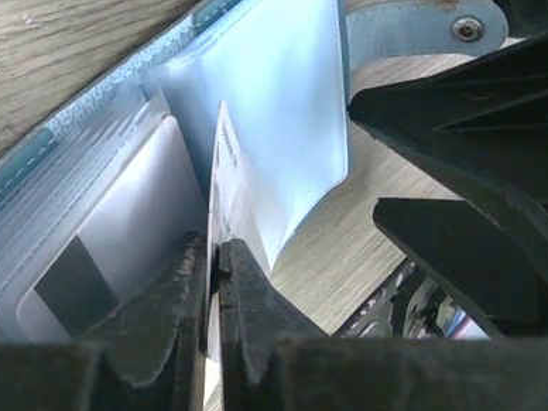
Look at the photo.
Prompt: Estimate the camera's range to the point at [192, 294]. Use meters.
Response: 0.104 meters

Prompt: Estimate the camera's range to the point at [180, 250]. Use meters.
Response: 0.126 meters

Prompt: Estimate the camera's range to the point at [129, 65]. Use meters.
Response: 0.128 meters

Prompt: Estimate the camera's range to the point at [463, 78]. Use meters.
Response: 0.201 meters

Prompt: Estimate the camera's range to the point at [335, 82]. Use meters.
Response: 0.192 meters

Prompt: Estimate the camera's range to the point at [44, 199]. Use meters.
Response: 0.111 meters

